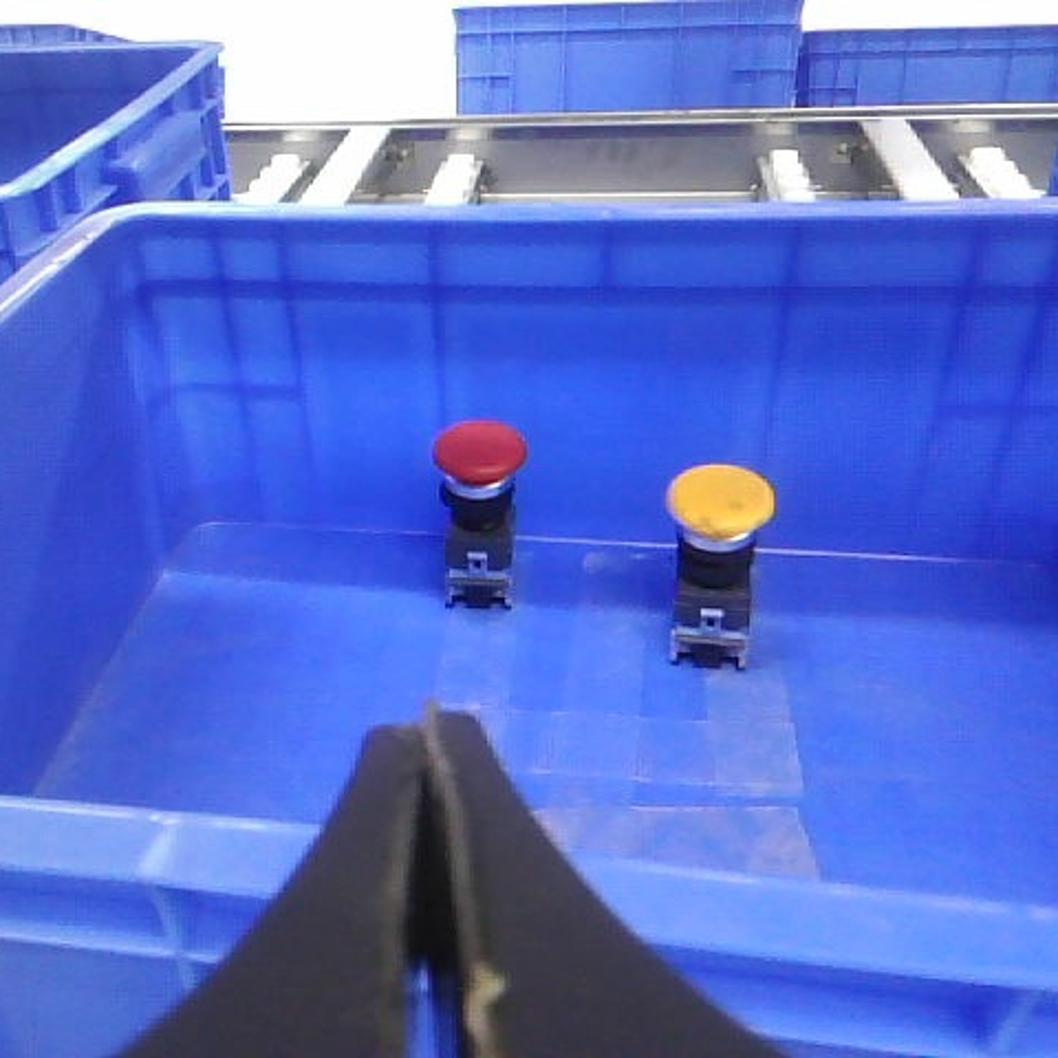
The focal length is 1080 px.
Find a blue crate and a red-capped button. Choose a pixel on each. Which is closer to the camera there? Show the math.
Blue crate: at (662, 54), depth ≈ 101.0 cm
Red-capped button: at (481, 450), depth ≈ 41.4 cm
Comparison: 41.4 < 101.0
Answer: red-capped button
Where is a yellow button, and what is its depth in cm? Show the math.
Position in the image: (721, 501)
Edge pixels: (666, 502), (774, 502)
Span in pixels = 774 − 666 = 108 px
Real span ≈ 3.6 cm
Distance from the camera = focal length × real span / span in pixels = 1080 × 3.6 / 108 = 36.0 cm
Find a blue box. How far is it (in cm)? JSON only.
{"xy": [65, 633], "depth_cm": 39.8}
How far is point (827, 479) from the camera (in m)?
0.44
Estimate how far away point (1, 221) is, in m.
0.45
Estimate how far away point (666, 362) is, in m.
0.42
